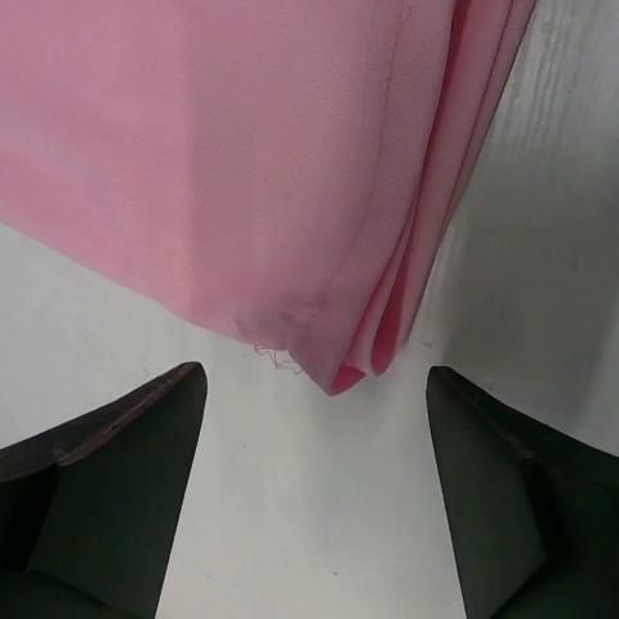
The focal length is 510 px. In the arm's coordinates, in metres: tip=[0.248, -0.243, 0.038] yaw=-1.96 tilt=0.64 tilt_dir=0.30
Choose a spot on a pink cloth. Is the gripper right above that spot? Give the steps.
Pink cloth: pixel (257, 161)
Spot straight below the gripper: (317, 372)
Offset right in the image ≈ -0.027 m
Offset up in the image ≈ 0.058 m
Image right, in the arm's axes = (cos(yaw), sin(yaw)) = (cos(-1.96), sin(-1.96)) = (-0.379, -0.925)
Image up, in the arm's axes = (-sin(yaw), cos(yaw)) = (0.925, -0.379)
Move = offset right * image right + offset up * image up = -0.027 * (-0.379, -0.925) + 0.058 * (0.925, -0.379) = (0.064, 0.003) m
Goal = tip + move = (0.248, -0.243) + (0.064, 0.003) = (0.312, -0.240) m
Distance to move = sqrt(0.064^2 + 0.003^2) = 0.064 m
Lined up (within 0.02 m)? 0.064 >= 0.02, so no
